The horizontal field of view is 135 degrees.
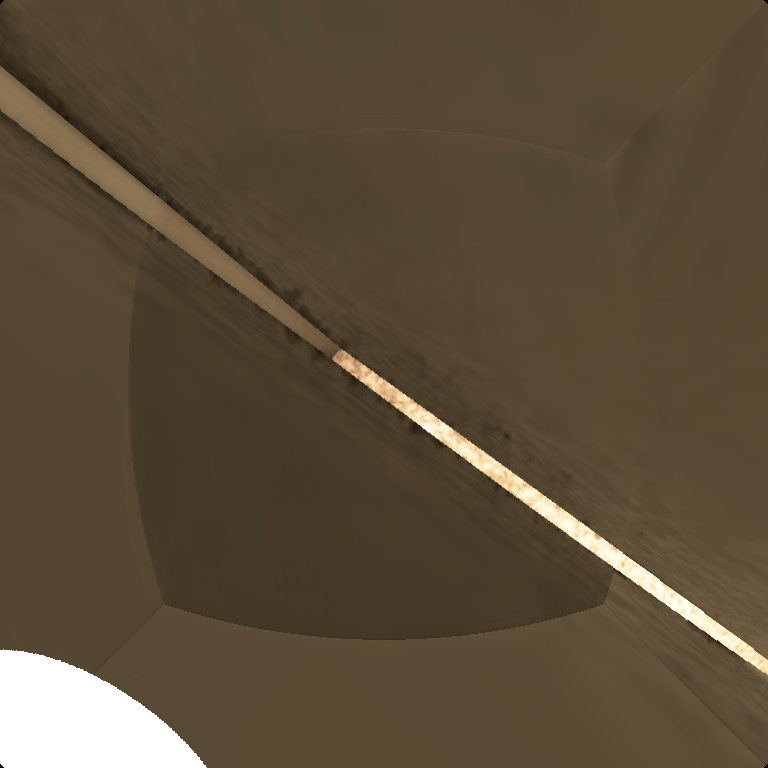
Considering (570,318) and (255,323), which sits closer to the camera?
(570,318)

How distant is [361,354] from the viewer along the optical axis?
1.09m

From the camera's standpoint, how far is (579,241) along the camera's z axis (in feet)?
0.22

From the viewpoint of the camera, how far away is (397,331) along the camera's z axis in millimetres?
341

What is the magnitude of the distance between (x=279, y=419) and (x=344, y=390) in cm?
22.1

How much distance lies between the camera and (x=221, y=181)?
0.22m

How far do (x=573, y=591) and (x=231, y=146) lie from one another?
0.914ft

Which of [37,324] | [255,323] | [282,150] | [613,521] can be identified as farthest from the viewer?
[613,521]

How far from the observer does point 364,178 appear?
0.11m

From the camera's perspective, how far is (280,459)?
50 millimetres

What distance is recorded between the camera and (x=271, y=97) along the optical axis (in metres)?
0.08

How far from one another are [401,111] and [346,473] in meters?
0.09

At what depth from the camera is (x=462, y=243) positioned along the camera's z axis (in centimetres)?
11.0

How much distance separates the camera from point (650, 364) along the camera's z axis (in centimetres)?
8.4

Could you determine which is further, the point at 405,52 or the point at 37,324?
the point at 405,52

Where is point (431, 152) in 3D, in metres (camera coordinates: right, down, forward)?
(0.013, -0.064, 0.074)

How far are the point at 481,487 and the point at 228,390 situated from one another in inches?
12.70

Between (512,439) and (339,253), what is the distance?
15.14 inches

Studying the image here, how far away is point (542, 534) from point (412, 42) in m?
0.35

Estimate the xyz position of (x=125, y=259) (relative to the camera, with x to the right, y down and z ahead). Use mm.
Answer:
(-99, -48, 91)

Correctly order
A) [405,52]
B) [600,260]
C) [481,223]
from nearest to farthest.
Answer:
1. [405,52]
2. [600,260]
3. [481,223]

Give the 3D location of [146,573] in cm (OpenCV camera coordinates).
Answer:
(-1.5, 1.2, 1.5)

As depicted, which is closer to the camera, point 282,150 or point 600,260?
point 600,260
